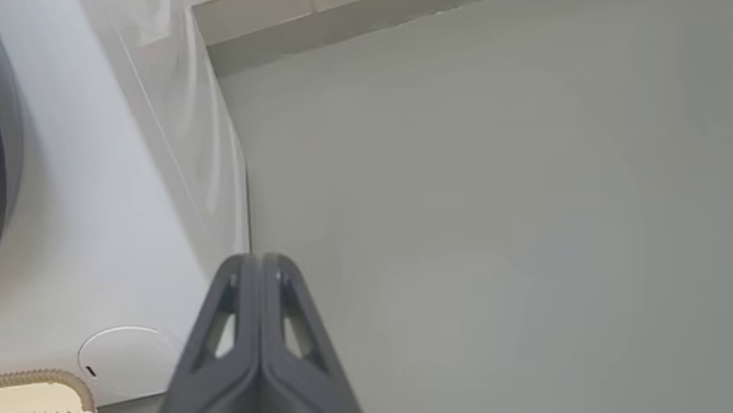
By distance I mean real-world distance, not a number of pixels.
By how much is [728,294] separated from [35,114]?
58.6 centimetres

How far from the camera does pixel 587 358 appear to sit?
23.28 inches

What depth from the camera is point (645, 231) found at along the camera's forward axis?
0.686m

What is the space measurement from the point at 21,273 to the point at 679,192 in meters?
0.638

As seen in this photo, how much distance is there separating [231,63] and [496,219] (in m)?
0.603

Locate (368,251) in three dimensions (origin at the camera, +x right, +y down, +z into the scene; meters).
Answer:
(-0.002, 0.050, 0.740)

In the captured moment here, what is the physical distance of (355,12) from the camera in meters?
1.118

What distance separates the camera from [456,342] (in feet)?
2.054

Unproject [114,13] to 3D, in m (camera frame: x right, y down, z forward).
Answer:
(-0.186, -0.142, 0.442)

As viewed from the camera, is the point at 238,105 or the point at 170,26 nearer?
the point at 170,26

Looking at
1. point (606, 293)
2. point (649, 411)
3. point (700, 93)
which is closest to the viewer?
point (649, 411)

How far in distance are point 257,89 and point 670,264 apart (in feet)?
2.215

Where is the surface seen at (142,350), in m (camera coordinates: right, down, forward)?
(-0.209, 0.135, 0.576)

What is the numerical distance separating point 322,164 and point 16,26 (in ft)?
1.742

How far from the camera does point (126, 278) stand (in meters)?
0.519

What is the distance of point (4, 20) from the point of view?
374mm

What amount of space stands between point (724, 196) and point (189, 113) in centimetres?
52.9

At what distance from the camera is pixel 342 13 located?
111.2 cm

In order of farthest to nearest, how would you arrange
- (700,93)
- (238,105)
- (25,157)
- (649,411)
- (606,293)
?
(238,105) > (700,93) > (606,293) > (649,411) > (25,157)

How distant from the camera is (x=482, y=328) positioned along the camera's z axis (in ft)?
2.074

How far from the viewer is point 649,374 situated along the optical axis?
56.9cm

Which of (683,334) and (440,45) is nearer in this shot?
(683,334)

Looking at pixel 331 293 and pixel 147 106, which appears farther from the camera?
pixel 331 293
